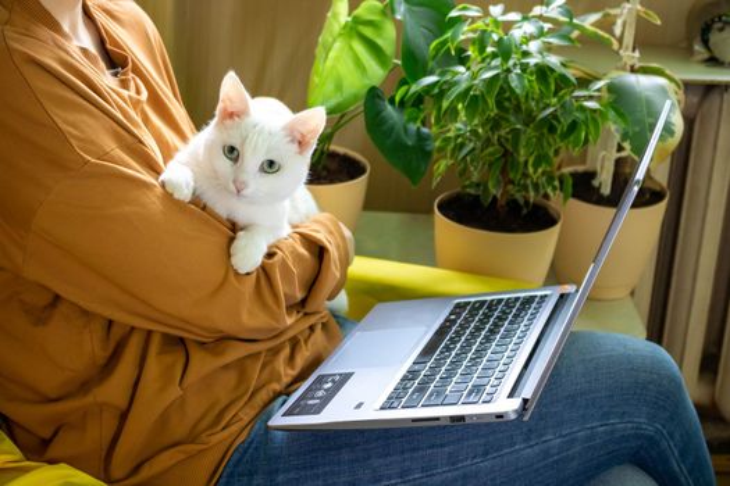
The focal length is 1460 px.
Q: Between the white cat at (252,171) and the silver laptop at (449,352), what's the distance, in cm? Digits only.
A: 26.4
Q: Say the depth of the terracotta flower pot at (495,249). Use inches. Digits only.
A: 68.1
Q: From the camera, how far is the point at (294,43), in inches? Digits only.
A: 79.1
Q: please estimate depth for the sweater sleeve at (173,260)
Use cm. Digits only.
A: 132.4
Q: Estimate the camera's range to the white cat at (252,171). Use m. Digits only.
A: 1.423
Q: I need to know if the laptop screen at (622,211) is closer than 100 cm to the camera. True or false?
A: False.
